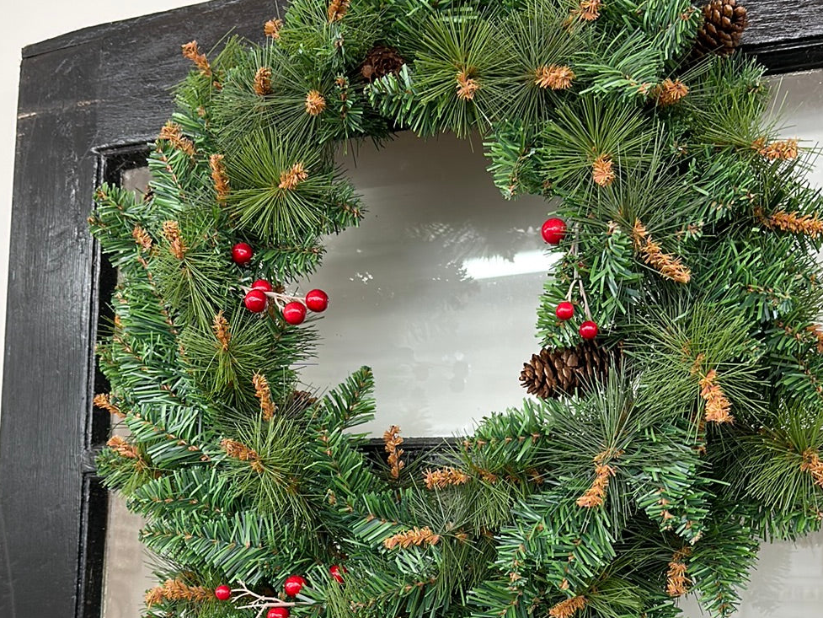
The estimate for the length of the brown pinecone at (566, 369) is 0.065 meters.
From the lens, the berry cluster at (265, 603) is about 0.978 meters away.
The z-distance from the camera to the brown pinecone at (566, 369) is 0.941 meters.
